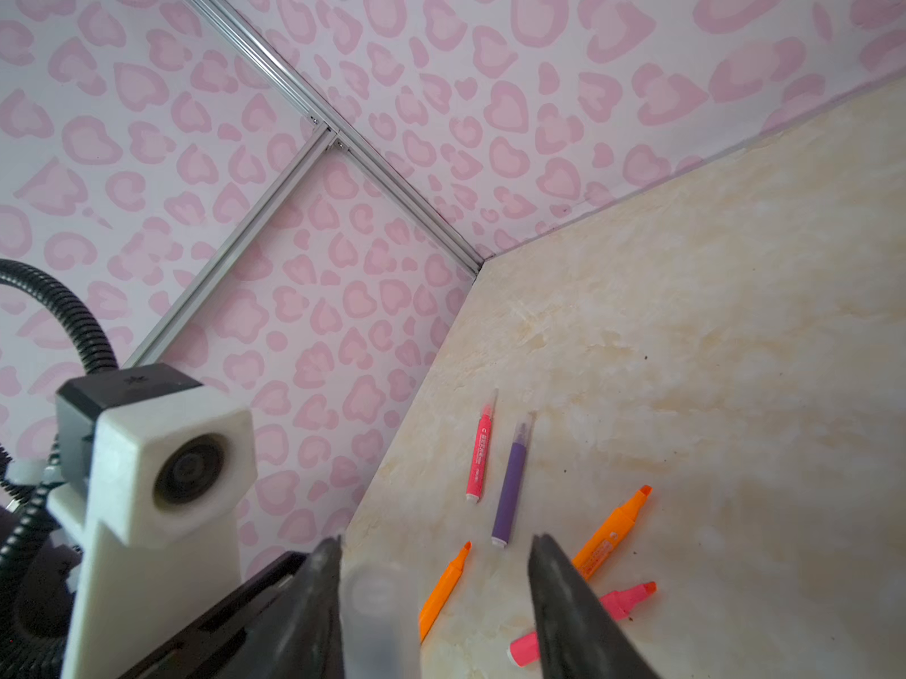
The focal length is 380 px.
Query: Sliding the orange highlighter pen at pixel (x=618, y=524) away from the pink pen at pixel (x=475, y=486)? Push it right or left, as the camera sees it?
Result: Right
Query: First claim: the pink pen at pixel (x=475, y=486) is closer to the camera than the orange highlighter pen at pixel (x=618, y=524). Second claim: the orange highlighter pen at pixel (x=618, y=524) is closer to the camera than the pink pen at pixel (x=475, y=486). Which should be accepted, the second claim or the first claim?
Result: The second claim
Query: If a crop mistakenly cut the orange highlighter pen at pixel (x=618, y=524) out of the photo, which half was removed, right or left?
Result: Right
